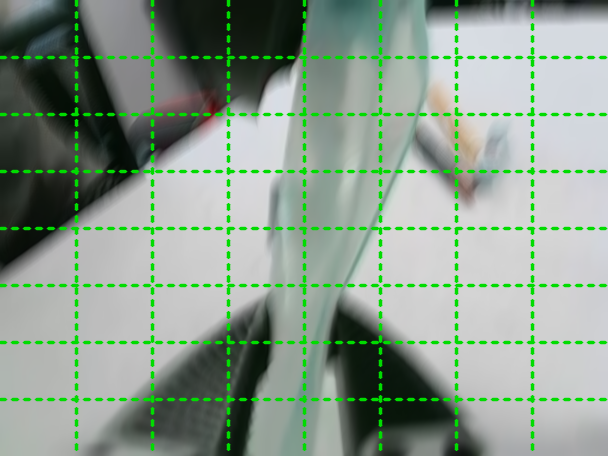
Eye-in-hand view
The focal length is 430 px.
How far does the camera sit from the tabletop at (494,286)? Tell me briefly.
Maybe 10 inches.
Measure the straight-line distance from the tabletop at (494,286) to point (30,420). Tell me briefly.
Estimated: 12 inches.
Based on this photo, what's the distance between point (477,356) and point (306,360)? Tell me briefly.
Roughly 5 inches.
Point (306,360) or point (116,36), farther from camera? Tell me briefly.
My answer is point (116,36).
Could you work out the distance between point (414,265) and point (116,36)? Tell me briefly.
About 76 inches.
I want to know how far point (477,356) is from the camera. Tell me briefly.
9 inches, roughly.
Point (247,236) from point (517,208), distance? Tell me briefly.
Close to 8 inches.
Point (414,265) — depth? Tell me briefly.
Depth: 11 inches.
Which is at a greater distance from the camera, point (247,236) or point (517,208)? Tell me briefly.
Point (247,236), it's more distant.
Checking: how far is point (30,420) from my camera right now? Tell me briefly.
Looks like 11 inches.
